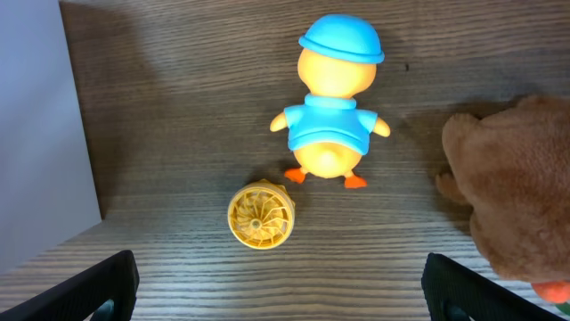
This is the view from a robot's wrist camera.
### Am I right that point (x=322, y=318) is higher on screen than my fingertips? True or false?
False.

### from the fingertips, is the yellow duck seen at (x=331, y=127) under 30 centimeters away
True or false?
True

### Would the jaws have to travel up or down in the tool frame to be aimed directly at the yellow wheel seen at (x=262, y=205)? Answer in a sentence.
In the end effector's frame, pointing straight at the yellow wheel seen at (x=262, y=205) requires the gripper to move down.

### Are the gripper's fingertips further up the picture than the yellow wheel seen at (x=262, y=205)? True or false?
False.

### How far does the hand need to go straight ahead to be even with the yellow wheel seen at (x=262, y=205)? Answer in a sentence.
Ignoring sideways offset, the yellow wheel seen at (x=262, y=205) is ahead of the fingertips along the gripper's pointing direction by 11.1 centimeters.

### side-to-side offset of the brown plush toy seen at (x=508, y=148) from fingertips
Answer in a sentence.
The lateral offset of the brown plush toy seen at (x=508, y=148) from the gripper fingertips is 11.9 centimeters to the right.

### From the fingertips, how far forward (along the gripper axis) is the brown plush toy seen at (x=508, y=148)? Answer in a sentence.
Looking down the gripper's axis, the fingertips are behind the brown plush toy seen at (x=508, y=148) by 6.9 centimeters.

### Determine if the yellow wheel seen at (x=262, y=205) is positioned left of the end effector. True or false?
True

